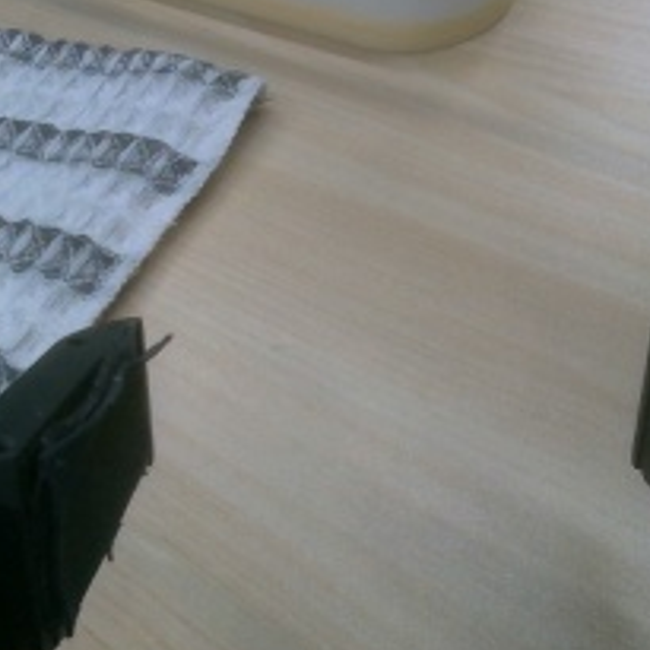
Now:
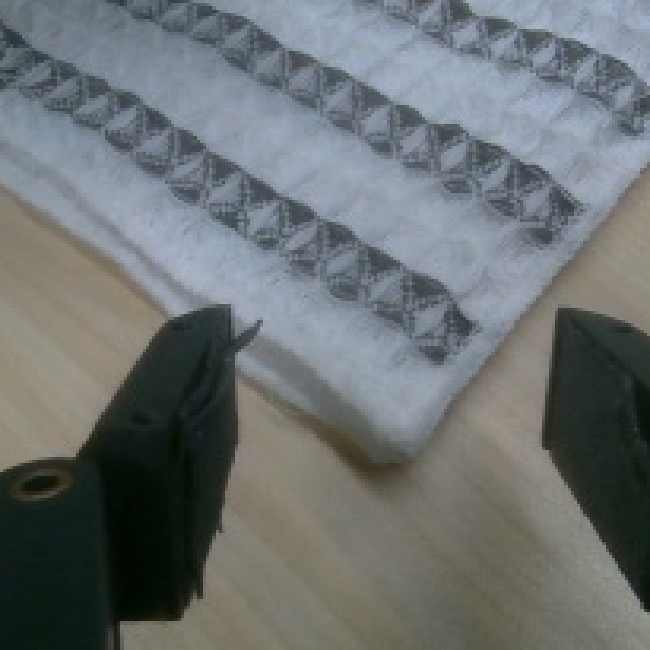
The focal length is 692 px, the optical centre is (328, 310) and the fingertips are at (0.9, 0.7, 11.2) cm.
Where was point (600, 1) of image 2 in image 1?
[146, 98]
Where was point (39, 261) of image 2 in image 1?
out of view
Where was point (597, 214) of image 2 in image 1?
[134, 260]
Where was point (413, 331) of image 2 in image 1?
out of view
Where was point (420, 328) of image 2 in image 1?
out of view
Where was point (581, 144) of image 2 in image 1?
[120, 209]
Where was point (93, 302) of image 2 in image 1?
out of view
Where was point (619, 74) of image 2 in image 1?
[157, 149]
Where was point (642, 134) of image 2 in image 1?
[177, 190]
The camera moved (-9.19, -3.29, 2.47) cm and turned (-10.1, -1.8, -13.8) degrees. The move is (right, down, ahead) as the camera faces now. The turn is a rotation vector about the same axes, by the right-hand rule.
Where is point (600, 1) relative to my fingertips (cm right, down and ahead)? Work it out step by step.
In image 1: (146, 98)
Lens distortion: small
With the camera's turn undone = (146, 98) rotated by (10.1, 1.8, 13.8) degrees = (230, -80)
Parallax in x = 230 - 600 = -370 px
Pixels from centre = 230 - 328 = -98 px
Depth = (focal length · move right - pixels from centre · move ahead) / parallax = (692 · (-9.19) - (-98) · 2.47) / (-370) = (-6359.48 - (-242.06)) / (-370) = -6117.42 / (-370) = 16.5 cm
Right of the camera = (x - centre x) · depth / focal length = (600 - 328) · 16.5 / 692 = 6.5 cm
Down from the camera = (y - centre y) · depth / focal length = (1 - 310) · 16.5 / 692 = -7.4 cm
From the fingertips = (right, down, depth) - fingertips = (6.5, -7.4, 16.5) - (0.9, 0.7, 11.2) = (5.6, -8.1, 5.3) cm
If I closed now, would that point be between the fingertips? no
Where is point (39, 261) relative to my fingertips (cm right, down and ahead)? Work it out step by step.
In image 1: out of view, so can't triangulate
Depth ≈ 15.0 cm
Right of the camera = (x - centre x) · depth / focal length = (39 - 328) · 15.0 / 692 = -6.3 cm
Down from the camera = (y - centre y) · depth / focal length = (261 - 310) · 15.0 / 692 = -1.1 cm
From the fingertips = (right, down, depth) - fingertips = (-6.3, -1.1, 15.0) - (0.9, 0.7, 11.2) = (-7.2, -1.8, 3.8) cm
If I closed now, would that point be between the fingertips? no
